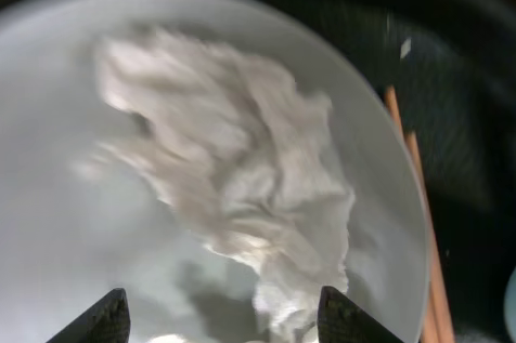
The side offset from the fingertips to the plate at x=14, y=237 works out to 7 cm to the left.
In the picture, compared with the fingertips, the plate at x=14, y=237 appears higher.
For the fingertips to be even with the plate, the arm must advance 3 cm.
